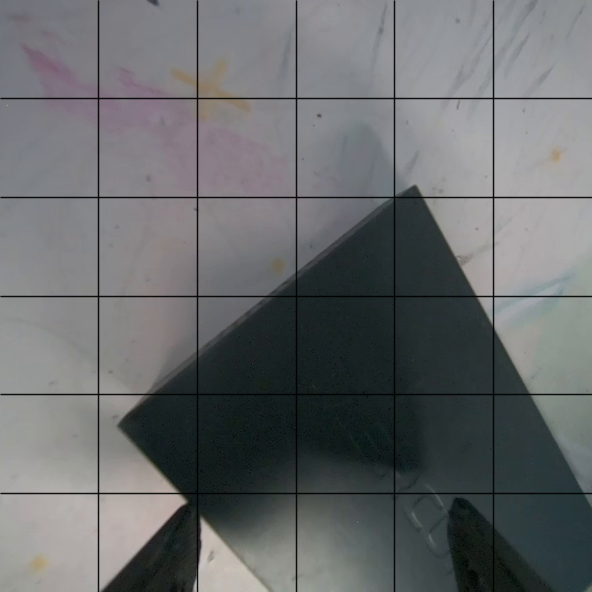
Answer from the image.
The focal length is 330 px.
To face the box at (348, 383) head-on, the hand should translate 0.9 cm right and 2.8 cm up.
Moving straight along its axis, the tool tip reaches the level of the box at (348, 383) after 2.0 cm.
